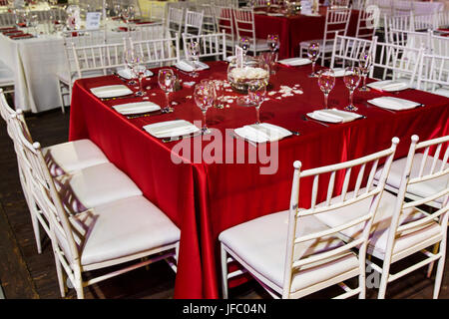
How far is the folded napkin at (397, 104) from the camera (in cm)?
219.5
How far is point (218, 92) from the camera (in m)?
2.43
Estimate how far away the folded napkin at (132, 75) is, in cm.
280.9
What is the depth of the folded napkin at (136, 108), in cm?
217.4
